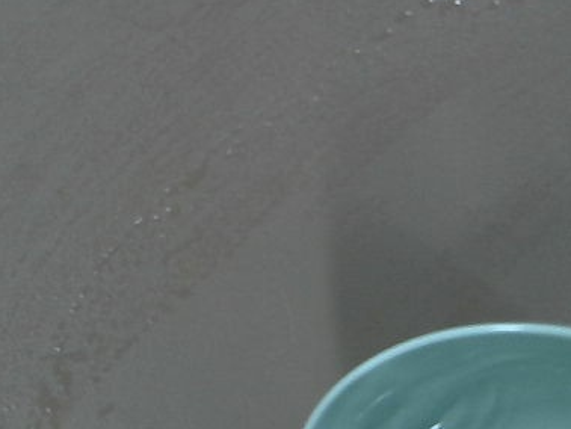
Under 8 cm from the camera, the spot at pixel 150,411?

No.

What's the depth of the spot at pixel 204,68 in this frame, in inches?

6.9

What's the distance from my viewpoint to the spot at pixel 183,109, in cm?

17.6

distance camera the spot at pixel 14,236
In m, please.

0.174

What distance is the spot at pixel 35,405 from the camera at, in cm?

17.5

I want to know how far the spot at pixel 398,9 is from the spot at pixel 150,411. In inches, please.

4.7

